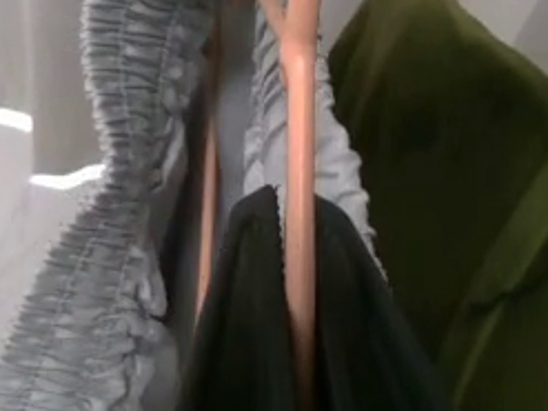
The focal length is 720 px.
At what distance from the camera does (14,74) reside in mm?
1312

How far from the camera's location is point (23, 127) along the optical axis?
1.44 m

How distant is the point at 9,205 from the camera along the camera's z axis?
1328 millimetres

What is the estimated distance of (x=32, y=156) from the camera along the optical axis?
4.612ft
